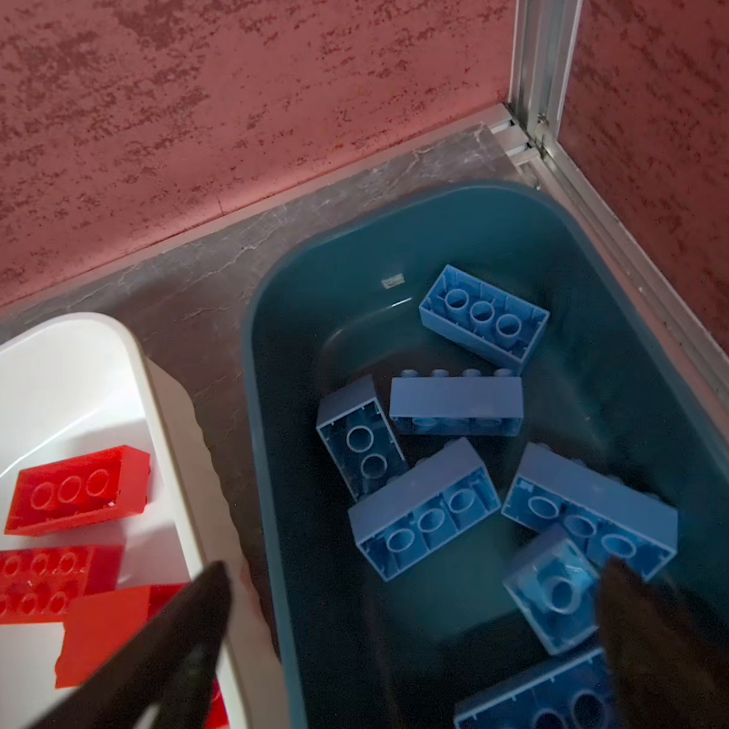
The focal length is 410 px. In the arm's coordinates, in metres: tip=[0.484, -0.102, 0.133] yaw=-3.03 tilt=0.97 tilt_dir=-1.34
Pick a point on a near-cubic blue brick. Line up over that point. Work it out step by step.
Near-cubic blue brick: at (557, 586)
Where the gripper would land: (445, 587)
Offset right in the picture: about 0.047 m
Offset up in the picture: about 0.000 m
Picture right, in the arm's axes = (cos(yaw), sin(yaw)) = (cos(-3.03), sin(-3.03)) = (-0.994, -0.111)
Picture up, in the arm's axes = (-sin(yaw), cos(yaw)) = (0.111, -0.994)
Move = offset right * picture right + offset up * picture up = 0.047 * (-0.994, -0.111) + 0.000 * (0.111, -0.994) = (-0.047, -0.005) m
Goal = tip + move = (0.484, -0.102) + (-0.047, -0.005) = (0.437, -0.107) m
Length of the move = sqrt((-0.047)^2 + (-0.005)^2) = 0.047 m
Lined up already (within 0.02 m)? 0.047 >= 0.02, so no
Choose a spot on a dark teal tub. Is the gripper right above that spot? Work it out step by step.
Dark teal tub: at (462, 215)
Where the gripper would land: (445, 587)
Offset right in the picture: about 0.022 m
Offset up in the picture: about 0.163 m
Picture right, in the arm's axes = (cos(yaw), sin(yaw)) = (cos(-3.03), sin(-3.03)) = (-0.994, -0.111)
Picture up, in the arm's axes = (-sin(yaw), cos(yaw)) = (0.111, -0.994)
Move = offset right * picture right + offset up * picture up = 0.022 * (-0.994, -0.111) + 0.163 * (0.111, -0.994) = (-0.004, -0.164) m
Goal = tip + move = (0.484, -0.102) + (-0.004, -0.164) = (0.480, -0.266) m
Length of the move = sqrt((-0.004)^2 + (-0.164)^2) = 0.164 m
Lined up (within 0.02 m)? 0.164 >= 0.02, so no
